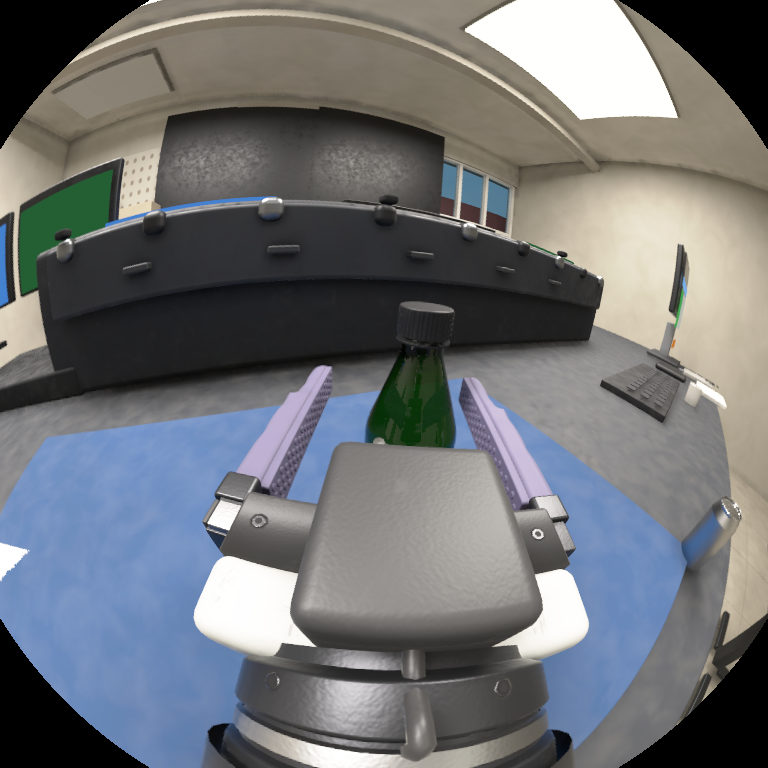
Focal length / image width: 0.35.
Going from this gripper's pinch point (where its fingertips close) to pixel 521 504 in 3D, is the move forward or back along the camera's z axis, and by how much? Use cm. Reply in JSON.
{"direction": "back", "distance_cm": 9.3}

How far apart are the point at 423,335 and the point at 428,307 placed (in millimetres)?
17

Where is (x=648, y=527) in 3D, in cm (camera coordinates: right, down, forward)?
(34.0, 18.5, 19.2)

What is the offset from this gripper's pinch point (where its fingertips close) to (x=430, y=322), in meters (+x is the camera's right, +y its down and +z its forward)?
(0.015, -0.030, -0.039)

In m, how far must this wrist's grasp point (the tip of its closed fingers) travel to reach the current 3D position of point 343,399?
0.296

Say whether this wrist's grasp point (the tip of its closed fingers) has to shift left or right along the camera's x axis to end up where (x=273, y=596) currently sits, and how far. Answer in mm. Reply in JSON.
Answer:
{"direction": "left", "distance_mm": 29}

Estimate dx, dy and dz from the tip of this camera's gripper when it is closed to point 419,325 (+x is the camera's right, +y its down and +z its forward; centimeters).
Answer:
(0.9, -2.9, -3.7)

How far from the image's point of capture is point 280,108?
5.100 feet

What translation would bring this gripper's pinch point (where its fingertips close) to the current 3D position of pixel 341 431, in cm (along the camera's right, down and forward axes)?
(-6.8, 6.7, 20.4)

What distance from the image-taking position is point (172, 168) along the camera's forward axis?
1.416 metres

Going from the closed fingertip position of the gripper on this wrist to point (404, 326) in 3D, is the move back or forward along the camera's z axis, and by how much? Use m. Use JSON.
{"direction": "back", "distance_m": 0.032}

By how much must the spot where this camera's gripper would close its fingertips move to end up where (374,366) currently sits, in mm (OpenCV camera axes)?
(-30, -41, 467)

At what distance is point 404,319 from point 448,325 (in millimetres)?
23

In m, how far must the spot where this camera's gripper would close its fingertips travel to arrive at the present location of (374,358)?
0.519

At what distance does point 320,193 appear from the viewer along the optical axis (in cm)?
219.9

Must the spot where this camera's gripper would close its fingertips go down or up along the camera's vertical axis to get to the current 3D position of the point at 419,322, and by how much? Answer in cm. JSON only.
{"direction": "up", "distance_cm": 3.0}

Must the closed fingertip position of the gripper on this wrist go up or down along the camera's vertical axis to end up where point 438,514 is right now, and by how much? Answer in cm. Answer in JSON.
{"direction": "down", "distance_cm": 1.9}

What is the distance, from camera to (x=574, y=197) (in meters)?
2.378

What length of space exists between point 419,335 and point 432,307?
19mm

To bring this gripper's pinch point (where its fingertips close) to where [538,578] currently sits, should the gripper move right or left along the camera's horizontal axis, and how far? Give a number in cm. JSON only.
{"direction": "right", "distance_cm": 2.5}
